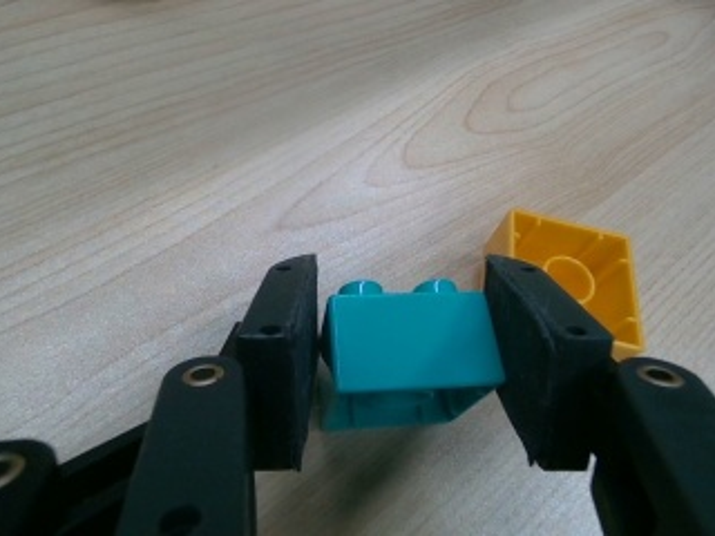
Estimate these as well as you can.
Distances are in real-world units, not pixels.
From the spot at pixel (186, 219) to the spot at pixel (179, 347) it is 3.7 cm.
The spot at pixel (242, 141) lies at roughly 14.8 cm from the camera.
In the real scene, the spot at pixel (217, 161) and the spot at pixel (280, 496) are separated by 9.3 cm, point to point.
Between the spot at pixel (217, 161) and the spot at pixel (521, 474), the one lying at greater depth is the spot at pixel (217, 161).
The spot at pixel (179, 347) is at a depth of 11.4 cm.
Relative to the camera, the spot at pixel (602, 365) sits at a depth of 6.9 cm.
